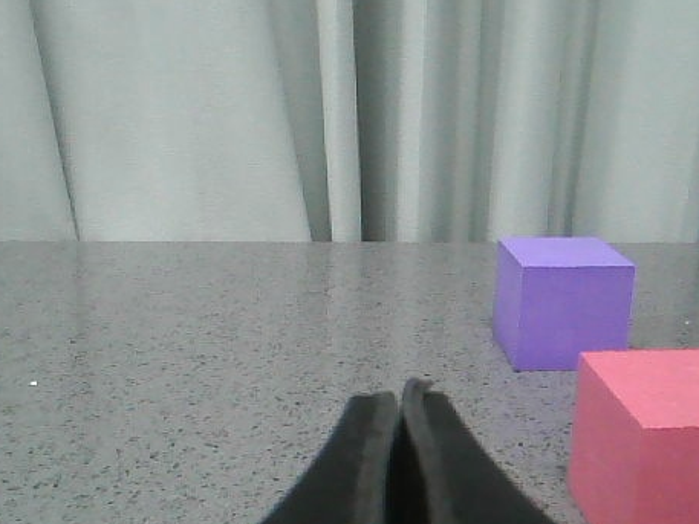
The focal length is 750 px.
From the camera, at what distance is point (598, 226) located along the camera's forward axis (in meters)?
0.685

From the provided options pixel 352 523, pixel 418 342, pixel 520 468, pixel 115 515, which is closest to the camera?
pixel 352 523

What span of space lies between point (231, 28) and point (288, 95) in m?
0.070

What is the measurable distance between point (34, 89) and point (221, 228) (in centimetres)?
18.1

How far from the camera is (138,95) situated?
63.1 centimetres

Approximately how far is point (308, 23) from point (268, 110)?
79mm

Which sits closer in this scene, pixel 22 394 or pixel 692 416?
pixel 692 416

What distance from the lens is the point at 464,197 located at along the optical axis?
68.4cm

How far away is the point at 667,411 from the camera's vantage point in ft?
0.771

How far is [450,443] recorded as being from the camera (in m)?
0.099

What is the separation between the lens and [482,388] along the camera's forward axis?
1.256 feet

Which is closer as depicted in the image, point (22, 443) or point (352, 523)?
point (352, 523)

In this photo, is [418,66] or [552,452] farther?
[418,66]

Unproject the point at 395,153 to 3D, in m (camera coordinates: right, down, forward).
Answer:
(0.041, -0.097, 0.668)

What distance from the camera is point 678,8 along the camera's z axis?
2.008 ft

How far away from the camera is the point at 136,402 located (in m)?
0.372

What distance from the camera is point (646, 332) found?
0.459 metres

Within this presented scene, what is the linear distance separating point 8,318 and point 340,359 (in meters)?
0.218

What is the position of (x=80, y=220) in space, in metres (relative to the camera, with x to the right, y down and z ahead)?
(-0.230, -0.035, 0.662)

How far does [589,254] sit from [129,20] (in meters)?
0.414

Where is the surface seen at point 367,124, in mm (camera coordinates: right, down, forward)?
(16, -121, 660)

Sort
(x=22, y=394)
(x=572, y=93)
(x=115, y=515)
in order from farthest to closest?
(x=572, y=93), (x=22, y=394), (x=115, y=515)

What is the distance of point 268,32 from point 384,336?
29.8 centimetres
